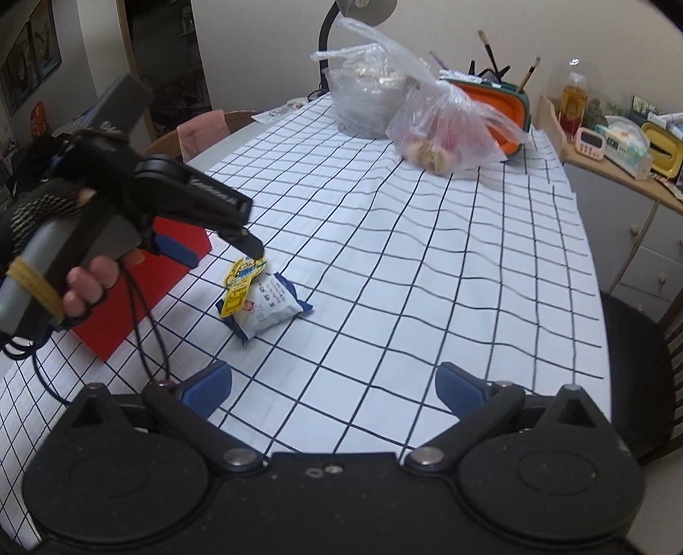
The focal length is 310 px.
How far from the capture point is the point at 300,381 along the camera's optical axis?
0.868 ft

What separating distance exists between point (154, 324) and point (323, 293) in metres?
0.193

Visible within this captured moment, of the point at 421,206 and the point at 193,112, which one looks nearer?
the point at 421,206

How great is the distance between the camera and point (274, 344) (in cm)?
29.3

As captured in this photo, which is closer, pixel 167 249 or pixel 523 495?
pixel 523 495

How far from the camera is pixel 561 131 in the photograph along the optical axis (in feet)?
1.663

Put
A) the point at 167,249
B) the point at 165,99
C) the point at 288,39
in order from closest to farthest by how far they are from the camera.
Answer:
the point at 167,249, the point at 288,39, the point at 165,99

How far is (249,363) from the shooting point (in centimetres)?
28.0

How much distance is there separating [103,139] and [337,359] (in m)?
0.249

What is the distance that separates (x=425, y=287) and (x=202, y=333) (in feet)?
0.774

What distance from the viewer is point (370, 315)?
1.001 ft

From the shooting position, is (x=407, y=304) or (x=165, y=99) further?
(x=165, y=99)

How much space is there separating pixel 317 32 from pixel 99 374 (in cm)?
109.5

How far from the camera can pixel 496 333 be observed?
273 millimetres

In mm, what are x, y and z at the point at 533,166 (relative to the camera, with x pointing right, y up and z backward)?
(394, 245, -507)

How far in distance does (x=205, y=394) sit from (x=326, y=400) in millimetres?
163

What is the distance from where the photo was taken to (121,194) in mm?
159

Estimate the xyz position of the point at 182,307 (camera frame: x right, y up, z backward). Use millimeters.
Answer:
(-174, -20, -334)

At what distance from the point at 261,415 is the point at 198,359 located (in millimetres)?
91

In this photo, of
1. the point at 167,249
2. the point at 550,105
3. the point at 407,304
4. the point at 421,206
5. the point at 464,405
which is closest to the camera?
the point at 464,405

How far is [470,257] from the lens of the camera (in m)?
0.345

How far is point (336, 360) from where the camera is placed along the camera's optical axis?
27.6cm

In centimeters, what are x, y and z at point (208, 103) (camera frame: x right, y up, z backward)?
(-128.0, 188.1, -261.8)
